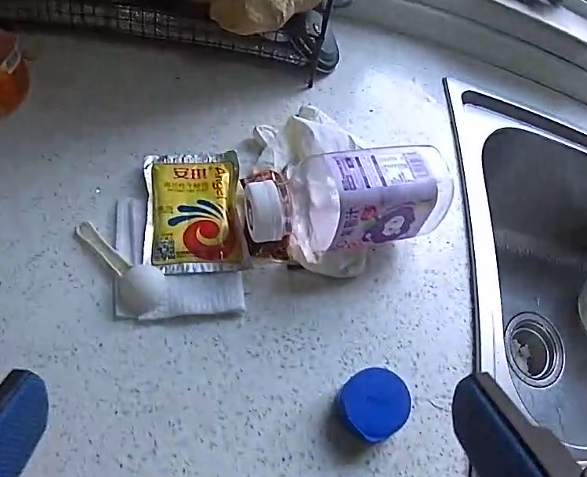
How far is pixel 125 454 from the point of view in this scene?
234 millimetres

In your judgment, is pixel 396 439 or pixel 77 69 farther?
pixel 77 69

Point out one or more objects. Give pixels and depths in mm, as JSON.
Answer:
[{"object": "plastic bottle", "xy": [358, 210], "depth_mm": 282}, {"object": "white napkin", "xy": [193, 300], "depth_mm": 287}, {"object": "yellow sachet", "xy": [193, 210], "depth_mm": 316}, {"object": "crumpled white wrapper", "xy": [300, 136], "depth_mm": 360}, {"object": "blue cap", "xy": [375, 402], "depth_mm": 264}, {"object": "white plastic spoon", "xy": [128, 276], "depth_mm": 281}]

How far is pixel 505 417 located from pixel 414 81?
432 mm

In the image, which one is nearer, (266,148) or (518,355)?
(266,148)

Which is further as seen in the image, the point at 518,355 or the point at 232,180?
the point at 518,355

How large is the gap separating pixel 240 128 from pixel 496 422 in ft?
1.074

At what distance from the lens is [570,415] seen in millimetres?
513

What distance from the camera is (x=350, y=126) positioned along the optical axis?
16.01 inches

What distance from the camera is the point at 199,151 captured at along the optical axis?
1.169 ft

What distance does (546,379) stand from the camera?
1.763 ft

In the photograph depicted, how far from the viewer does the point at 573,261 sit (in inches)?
24.86

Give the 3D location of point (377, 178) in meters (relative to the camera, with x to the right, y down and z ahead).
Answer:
(0.051, -0.036, 0.285)

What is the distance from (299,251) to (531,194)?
398 millimetres

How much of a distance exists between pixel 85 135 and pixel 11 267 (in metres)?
0.123

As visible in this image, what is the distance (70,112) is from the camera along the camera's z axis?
35.0 centimetres

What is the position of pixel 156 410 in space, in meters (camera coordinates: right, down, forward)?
(-0.077, 0.099, 0.252)

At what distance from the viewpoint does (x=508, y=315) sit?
0.574m
